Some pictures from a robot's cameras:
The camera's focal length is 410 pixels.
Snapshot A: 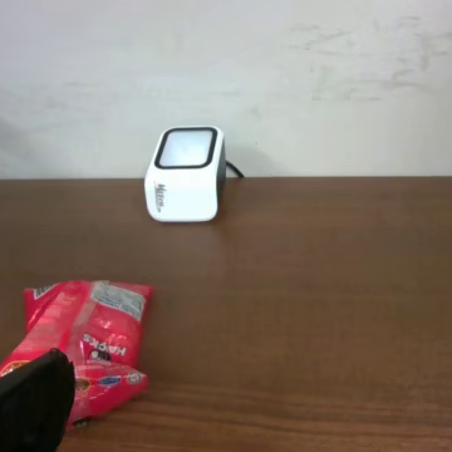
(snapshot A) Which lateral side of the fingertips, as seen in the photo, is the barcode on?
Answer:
left
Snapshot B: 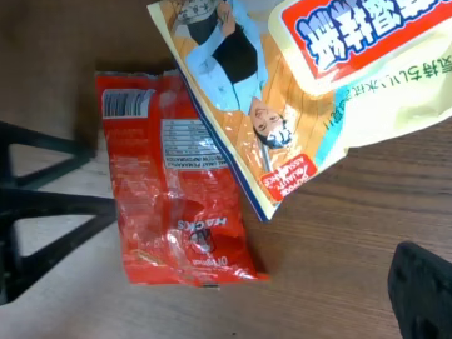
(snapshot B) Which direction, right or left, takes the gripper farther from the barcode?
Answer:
right
